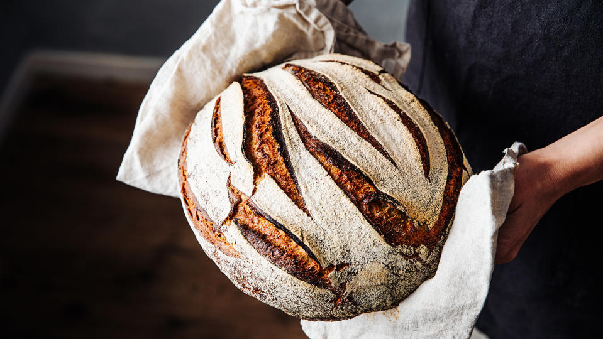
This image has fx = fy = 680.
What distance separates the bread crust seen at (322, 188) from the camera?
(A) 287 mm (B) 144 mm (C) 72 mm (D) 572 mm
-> D
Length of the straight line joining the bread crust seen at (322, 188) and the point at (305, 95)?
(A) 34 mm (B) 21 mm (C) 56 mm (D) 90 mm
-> D
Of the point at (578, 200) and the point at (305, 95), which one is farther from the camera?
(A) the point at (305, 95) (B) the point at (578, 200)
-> B
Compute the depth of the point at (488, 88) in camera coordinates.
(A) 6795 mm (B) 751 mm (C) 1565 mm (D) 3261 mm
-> B
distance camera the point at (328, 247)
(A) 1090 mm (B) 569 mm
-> B
